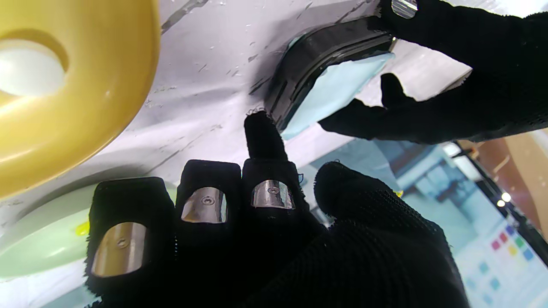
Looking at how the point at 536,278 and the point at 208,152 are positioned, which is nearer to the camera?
the point at 208,152

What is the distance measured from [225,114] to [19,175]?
90 millimetres

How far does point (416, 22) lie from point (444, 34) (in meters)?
0.016

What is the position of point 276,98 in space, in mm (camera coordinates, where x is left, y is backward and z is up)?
(-6, -133, 31)

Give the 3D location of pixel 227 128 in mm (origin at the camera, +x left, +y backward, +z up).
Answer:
(25, -152, 16)

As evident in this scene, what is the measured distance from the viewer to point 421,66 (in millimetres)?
278

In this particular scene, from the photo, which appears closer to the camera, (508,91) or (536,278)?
(508,91)

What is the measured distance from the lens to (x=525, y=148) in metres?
1.193

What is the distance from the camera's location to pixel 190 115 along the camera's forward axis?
11.7 centimetres

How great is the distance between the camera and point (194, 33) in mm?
78

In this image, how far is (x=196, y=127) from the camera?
13.1cm

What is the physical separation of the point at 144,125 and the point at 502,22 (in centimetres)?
17.7

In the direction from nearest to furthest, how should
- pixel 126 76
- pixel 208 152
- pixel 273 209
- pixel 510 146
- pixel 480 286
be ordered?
pixel 126 76
pixel 273 209
pixel 208 152
pixel 480 286
pixel 510 146

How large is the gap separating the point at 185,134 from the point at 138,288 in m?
0.082

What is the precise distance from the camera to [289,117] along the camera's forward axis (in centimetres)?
13.6

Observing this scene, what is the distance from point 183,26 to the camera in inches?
2.89

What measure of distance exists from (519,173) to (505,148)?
135mm

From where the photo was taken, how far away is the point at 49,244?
5.61 inches

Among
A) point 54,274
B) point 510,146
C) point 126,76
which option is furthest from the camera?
point 510,146

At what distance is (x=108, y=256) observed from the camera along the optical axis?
0.068m

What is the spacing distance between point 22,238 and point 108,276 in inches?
2.50

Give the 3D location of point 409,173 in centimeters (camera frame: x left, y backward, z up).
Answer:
(-54.6, -88.4, -7.3)

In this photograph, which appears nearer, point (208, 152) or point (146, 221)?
point (146, 221)
